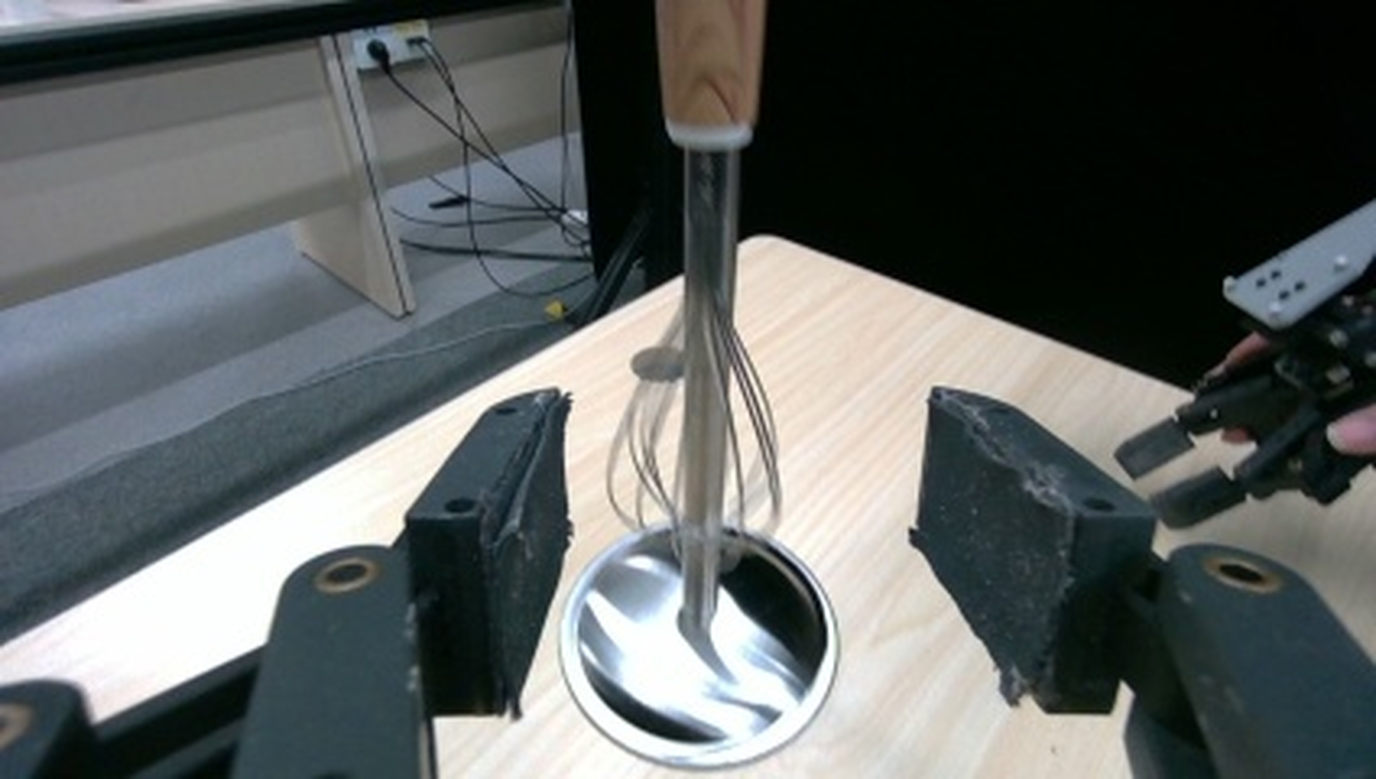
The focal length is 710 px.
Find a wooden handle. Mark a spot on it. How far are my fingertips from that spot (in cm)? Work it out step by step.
Where the fingertips would meet: pixel (748, 436), depth ≈ 11.4 cm
Wooden handle: pixel (725, 76), depth ≈ 15.1 cm
Ahead = object depth - fingertip depth = 15.1 - 11.4 = 3.7 cm
Right of the fingertips ≈ -0.2 cm
Down from the fingertips ≈ -7.5 cm
Total distance = √(ahead² + right² + down²) = √(3.7² + (-0.2)² + (-7.5)²) = 8.4 cm
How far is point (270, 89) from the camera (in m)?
1.366
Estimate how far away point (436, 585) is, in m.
0.070
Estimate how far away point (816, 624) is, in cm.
38.0
